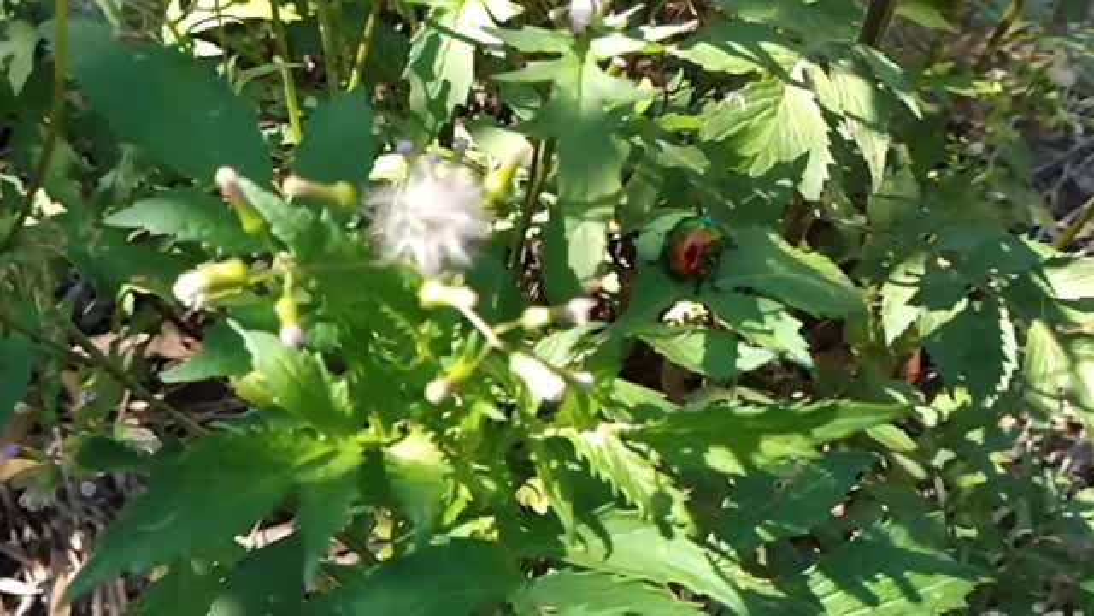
Is the gap between the camera and the green plant stem at column 532, row 197 smaller than 80 centimeters? -> Yes.
So how far away from us is the green leaf at column 205, row 500 in this picture in centimeters? A rough figure will do. -> Estimated at 47 centimeters.
What's the camera depth reading for the dandelion seed puff in centimeters? A rough figure will do. -> 46 centimeters from the camera.
At what distance from the camera does the surface at column 1029, row 522 appear in centimeters? A rough figure will do. -> Roughly 66 centimeters.
is the surface at column 306, row 252 nearer to camera compared to the surface at column 812, row 108 -> Yes.
What's the distance between the dandelion seed puff at column 431, row 216 and the green plant stem at column 532, row 197 in centimeters? A rough figure will do. -> 15 centimeters or so.
